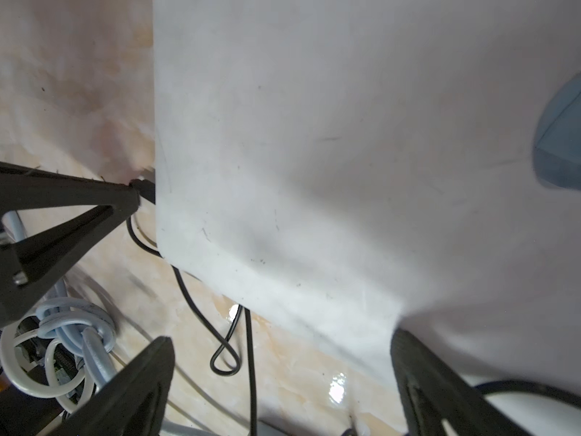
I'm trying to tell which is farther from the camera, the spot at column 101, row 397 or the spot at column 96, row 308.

The spot at column 96, row 308 is deeper.

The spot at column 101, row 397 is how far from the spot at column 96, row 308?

I get 19.2 cm.

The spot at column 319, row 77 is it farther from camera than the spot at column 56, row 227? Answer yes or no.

No

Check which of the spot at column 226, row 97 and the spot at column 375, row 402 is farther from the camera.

The more distant is the spot at column 375, row 402.

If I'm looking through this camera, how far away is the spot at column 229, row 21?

8.6 cm.

